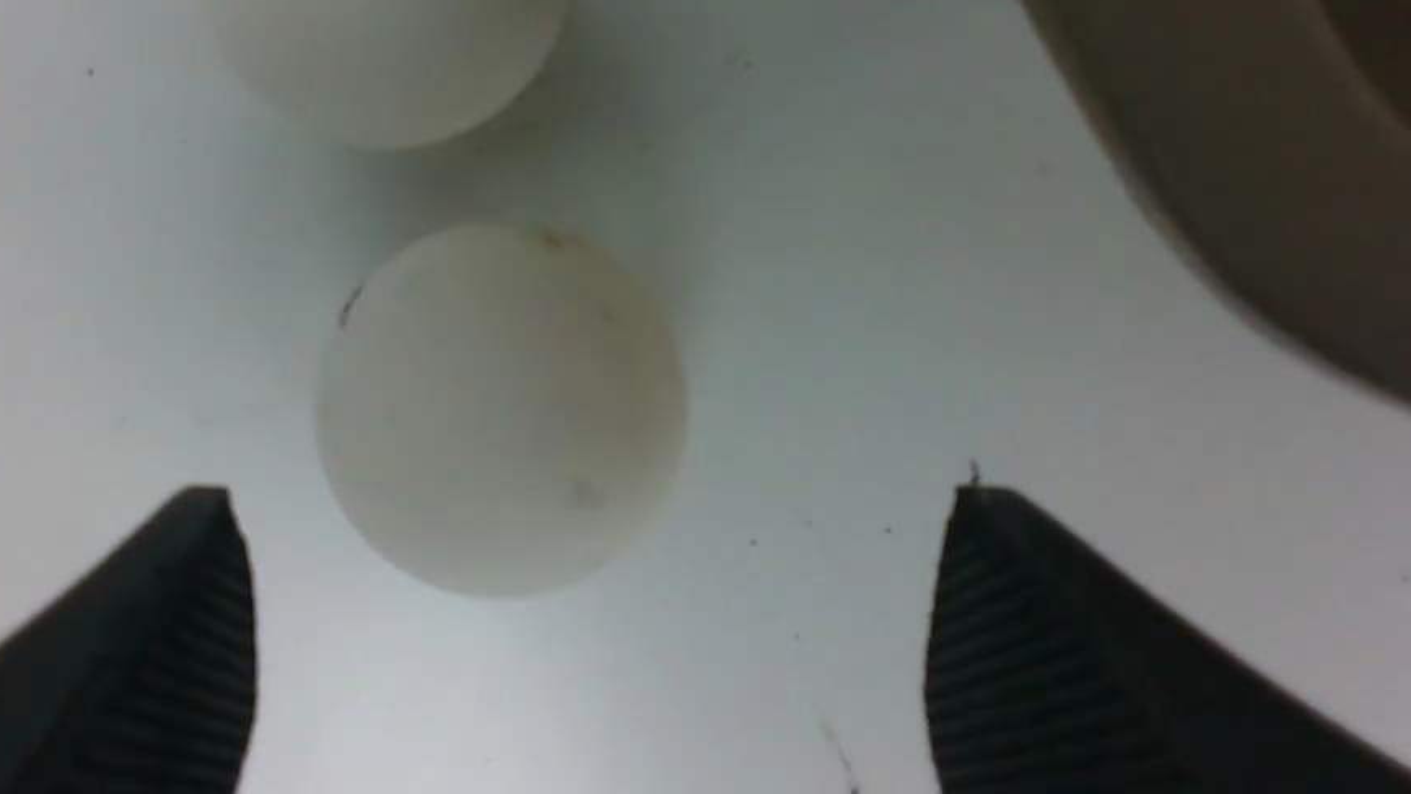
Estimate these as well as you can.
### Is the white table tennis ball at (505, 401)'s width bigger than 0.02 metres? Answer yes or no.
yes

